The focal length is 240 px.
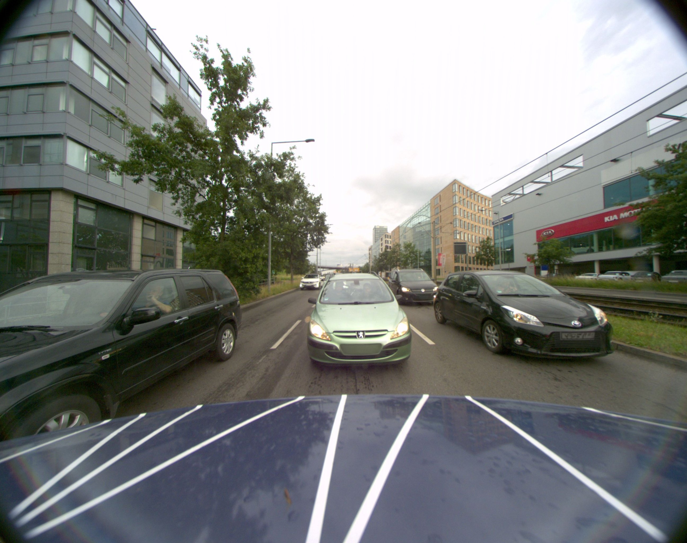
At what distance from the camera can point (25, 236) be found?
1534 centimetres

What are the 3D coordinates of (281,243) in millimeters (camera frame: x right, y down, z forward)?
(-6735, -3277, 25818)

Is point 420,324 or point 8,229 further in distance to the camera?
point 8,229

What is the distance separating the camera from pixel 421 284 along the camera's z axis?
420 inches

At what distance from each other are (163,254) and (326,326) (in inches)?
1033

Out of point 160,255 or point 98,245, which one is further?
point 160,255

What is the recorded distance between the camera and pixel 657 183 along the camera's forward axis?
18028mm

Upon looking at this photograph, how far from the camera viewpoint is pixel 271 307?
11.8 metres

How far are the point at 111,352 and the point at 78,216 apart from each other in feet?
70.6

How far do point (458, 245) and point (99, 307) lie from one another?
4953cm

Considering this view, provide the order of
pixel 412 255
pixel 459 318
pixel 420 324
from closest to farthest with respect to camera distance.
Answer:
pixel 459 318
pixel 420 324
pixel 412 255

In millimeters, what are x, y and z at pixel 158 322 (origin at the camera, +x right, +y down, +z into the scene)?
(-2285, 592, 2964)

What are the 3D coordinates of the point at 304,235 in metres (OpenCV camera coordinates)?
(-5.04, -4.84, 30.19)

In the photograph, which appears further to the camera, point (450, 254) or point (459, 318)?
point (450, 254)

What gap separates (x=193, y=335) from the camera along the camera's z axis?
3.41m

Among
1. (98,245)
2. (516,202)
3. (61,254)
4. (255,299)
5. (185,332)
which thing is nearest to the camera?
(185,332)

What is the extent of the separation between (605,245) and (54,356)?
198 ft

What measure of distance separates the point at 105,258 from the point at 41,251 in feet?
9.84

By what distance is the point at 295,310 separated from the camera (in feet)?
36.1

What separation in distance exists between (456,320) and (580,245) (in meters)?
59.6

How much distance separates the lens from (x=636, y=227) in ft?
57.7

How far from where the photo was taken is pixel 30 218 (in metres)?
17.2

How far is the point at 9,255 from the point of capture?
50.4 feet
